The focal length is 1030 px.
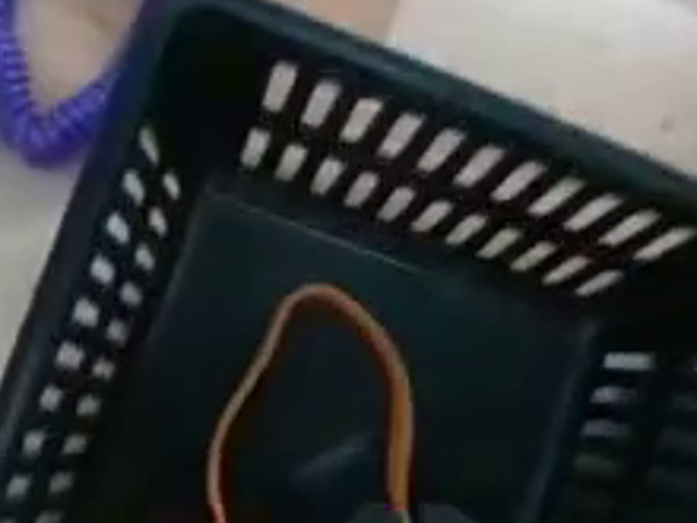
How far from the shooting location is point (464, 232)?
0.198m

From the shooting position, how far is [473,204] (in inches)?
7.34

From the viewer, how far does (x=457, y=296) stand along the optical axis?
21.1 centimetres

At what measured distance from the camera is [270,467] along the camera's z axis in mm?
201

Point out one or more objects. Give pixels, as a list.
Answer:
- black mesh basket (625,305)

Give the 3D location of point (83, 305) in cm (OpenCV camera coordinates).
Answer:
(-4.0, 0.7, 15.4)

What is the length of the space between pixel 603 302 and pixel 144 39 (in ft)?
0.343

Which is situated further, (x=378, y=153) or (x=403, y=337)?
(x=403, y=337)

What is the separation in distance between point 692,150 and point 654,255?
56mm

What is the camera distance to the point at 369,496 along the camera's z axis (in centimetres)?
20.3

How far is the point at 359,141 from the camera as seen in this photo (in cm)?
17.6

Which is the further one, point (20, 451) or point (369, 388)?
point (369, 388)

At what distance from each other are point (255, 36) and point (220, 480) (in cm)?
8.7

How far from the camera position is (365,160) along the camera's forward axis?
0.181 meters

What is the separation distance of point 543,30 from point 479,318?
2.56 inches

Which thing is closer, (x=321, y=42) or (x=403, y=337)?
(x=321, y=42)

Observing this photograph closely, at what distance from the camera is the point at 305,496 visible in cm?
20.1

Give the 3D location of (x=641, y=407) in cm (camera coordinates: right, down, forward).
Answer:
(5.5, 2.8, 19.4)
